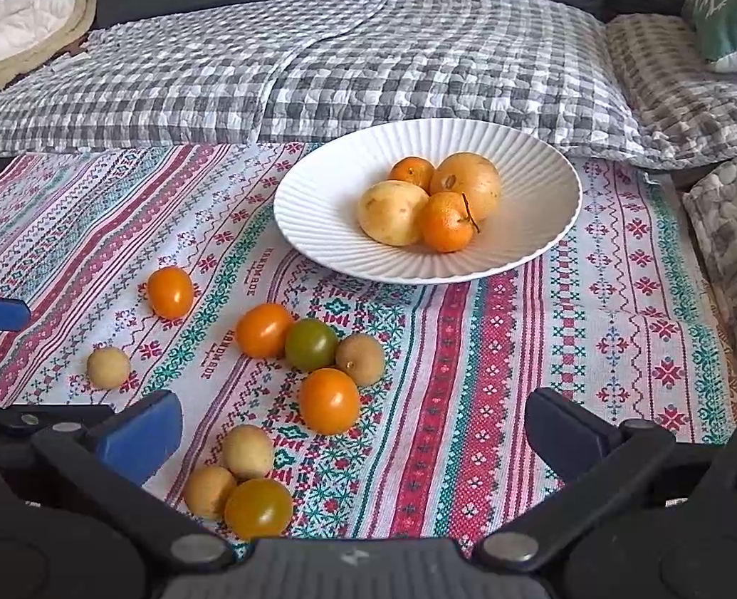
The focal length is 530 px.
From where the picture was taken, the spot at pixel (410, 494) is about 23.0 cm away.
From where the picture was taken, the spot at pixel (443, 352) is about 29.7 cm away.
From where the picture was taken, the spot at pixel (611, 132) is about 39.2 cm away.
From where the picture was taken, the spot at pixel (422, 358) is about 29.6 cm away.
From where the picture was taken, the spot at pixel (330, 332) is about 29.5 cm away.
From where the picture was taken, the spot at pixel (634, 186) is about 40.0 cm away.
